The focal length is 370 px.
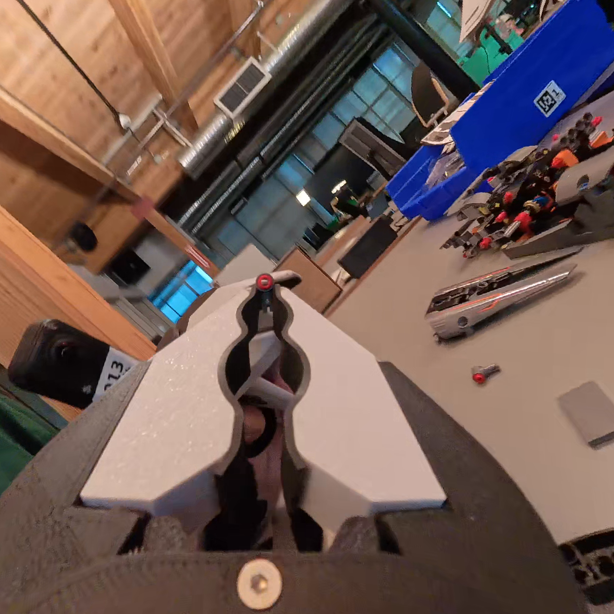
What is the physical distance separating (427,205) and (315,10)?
527.6cm

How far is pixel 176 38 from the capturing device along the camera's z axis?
3995 millimetres

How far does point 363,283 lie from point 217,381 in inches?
27.28

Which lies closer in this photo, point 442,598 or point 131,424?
point 442,598

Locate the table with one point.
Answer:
[530, 484]

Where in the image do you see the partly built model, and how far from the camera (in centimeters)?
(572, 193), 25.9 centimeters

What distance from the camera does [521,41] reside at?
253.9 centimetres

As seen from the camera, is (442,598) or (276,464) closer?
(442,598)

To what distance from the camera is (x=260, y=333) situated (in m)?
0.147

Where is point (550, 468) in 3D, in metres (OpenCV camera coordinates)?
(0.100, 0.069, 0.168)

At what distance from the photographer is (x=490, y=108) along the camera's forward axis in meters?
0.536

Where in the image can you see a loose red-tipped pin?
(484, 374)

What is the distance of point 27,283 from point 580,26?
3.068 feet

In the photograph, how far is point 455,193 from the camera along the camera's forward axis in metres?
0.593

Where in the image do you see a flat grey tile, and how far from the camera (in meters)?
(594,417), 0.169 meters

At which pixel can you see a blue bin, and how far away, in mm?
(519,111), 548 mm

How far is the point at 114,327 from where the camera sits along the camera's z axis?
71.8 cm

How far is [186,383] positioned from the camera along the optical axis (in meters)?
0.083

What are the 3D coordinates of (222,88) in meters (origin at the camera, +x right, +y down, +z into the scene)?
(-1.114, -2.740, 4.810)

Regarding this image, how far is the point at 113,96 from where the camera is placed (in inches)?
150.81

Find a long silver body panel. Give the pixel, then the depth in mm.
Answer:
(495,299), 286 mm

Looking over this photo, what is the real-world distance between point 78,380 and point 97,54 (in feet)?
14.035
